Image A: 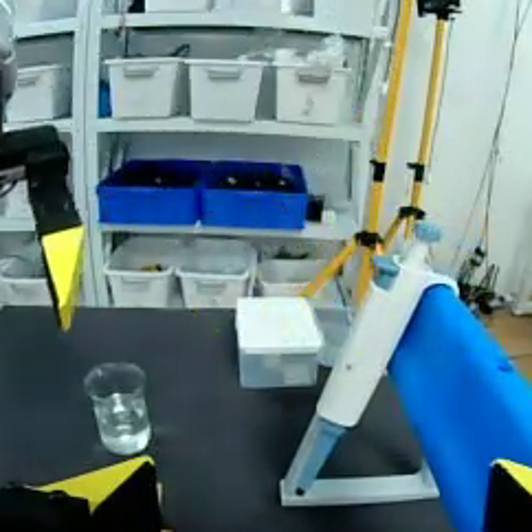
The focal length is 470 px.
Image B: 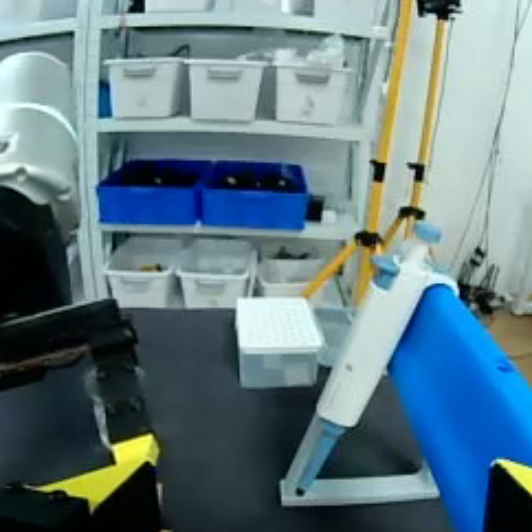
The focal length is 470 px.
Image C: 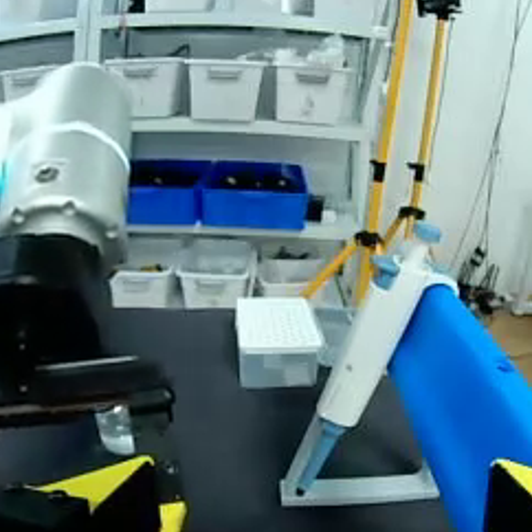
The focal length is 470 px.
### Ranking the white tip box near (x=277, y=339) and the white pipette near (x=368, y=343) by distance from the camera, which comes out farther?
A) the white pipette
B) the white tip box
B

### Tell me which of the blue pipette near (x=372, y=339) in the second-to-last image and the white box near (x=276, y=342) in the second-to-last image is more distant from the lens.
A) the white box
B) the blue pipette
A

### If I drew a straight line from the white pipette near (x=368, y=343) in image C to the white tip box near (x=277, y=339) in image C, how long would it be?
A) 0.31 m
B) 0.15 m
A

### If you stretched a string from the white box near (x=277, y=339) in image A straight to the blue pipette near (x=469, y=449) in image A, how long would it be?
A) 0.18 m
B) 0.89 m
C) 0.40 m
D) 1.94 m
C

